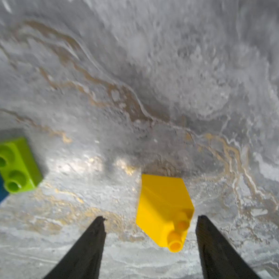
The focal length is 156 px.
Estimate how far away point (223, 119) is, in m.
0.108
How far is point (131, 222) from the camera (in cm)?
13.1
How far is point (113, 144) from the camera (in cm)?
10.6
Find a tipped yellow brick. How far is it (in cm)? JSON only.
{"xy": [163, 205], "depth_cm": 9.3}
